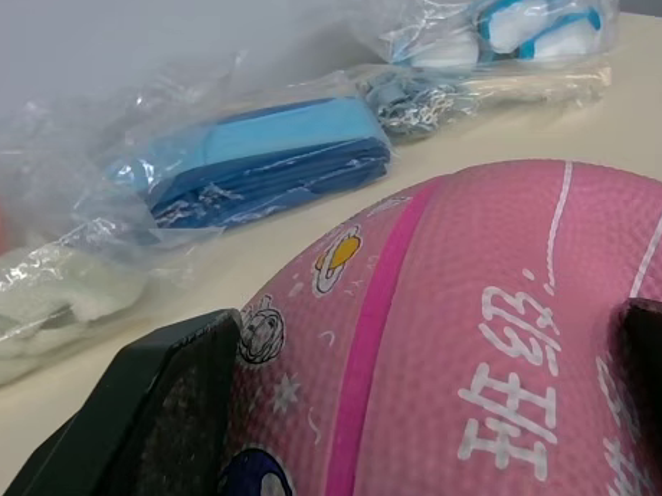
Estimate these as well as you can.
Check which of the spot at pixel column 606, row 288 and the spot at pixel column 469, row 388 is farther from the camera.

The spot at pixel column 606, row 288, it's more distant.

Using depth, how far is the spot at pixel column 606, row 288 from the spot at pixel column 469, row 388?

Straight line: 4.3 centimeters.

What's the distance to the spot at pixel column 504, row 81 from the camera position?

Close to 47.9 centimeters.

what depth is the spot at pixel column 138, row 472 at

About 6.4 centimeters from the camera.

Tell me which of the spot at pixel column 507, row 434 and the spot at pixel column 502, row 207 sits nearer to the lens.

That would be the spot at pixel column 507, row 434.

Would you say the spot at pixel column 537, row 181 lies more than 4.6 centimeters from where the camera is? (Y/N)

Y

